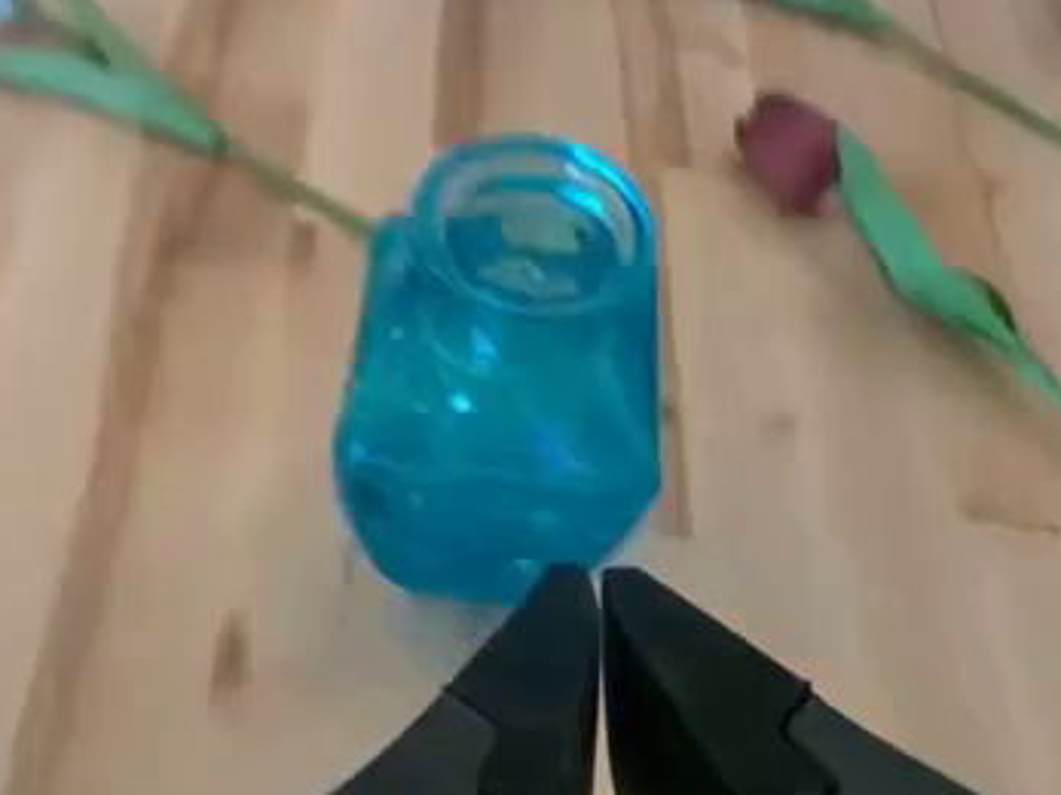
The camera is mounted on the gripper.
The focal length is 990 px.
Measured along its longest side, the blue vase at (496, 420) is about 9.9 cm.
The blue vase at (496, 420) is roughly 6.1 cm across.
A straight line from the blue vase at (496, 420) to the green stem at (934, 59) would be 35.2 cm long.
